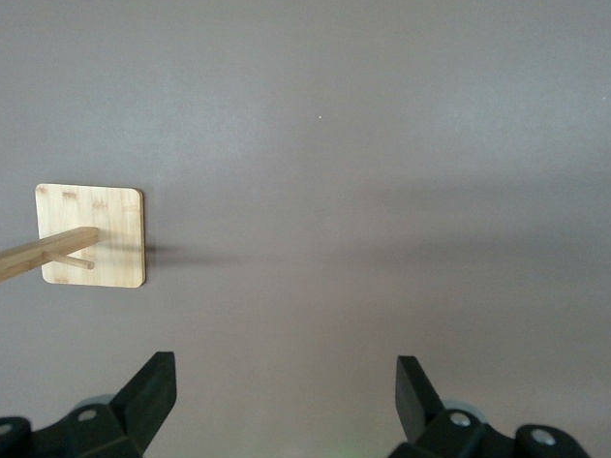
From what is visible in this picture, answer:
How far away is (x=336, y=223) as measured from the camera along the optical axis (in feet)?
1.965

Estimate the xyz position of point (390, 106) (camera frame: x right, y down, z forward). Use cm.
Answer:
(12.9, -18.6, 56.6)

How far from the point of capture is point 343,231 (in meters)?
0.601

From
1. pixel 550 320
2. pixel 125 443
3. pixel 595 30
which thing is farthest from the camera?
pixel 550 320

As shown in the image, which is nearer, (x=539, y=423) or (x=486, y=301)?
(x=486, y=301)

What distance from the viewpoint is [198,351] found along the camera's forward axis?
2.099ft

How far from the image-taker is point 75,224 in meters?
0.588

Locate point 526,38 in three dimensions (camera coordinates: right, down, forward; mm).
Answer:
(326, -282, 549)

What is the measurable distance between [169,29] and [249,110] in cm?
16.0

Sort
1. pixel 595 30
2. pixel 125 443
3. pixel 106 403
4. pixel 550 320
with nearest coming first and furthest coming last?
pixel 125 443
pixel 106 403
pixel 595 30
pixel 550 320

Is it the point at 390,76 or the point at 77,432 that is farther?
the point at 390,76

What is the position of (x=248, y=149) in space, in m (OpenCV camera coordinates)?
(-0.087, -0.122, 0.578)

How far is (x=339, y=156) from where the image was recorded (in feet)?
1.903

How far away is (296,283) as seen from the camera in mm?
617

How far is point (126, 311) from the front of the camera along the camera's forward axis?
0.626 m

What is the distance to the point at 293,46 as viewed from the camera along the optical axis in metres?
0.551

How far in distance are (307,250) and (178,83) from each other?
319mm

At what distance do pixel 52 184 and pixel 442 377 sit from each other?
0.712 metres

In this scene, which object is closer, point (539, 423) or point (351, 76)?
point (351, 76)

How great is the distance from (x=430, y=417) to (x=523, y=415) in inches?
28.01

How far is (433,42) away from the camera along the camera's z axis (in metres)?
0.550

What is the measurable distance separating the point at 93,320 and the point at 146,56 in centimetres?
43.3

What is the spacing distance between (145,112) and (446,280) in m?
0.544
